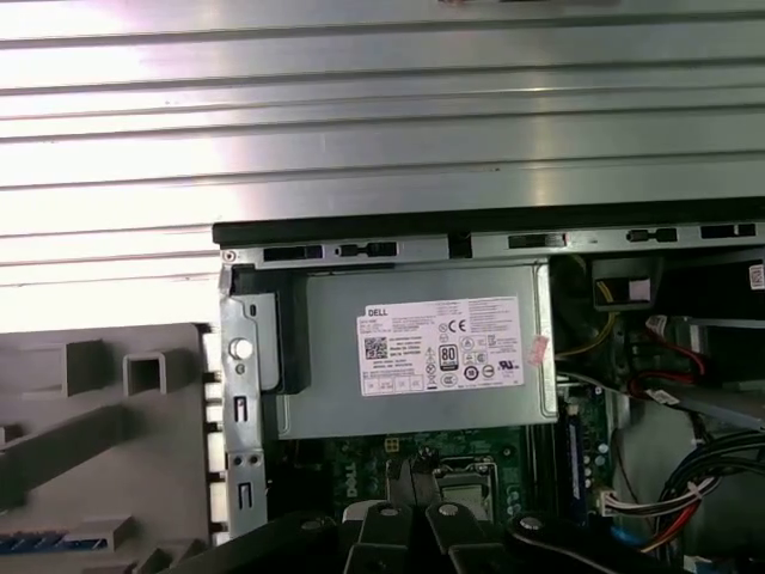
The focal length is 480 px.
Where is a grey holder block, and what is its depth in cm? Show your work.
Position in the image: (147, 371)
Edge pixels: (123, 375), (187, 371)
Apparent span = √((187 − 123)² + (375 − 371)²) = 64 px
True span ≈ 4.4 cm
Depth = focal length × true span / apparent span = 480 × 4.4 / 64 = 33.0 cm
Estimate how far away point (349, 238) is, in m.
0.21
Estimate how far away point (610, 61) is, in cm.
39.1
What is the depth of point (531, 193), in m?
0.39
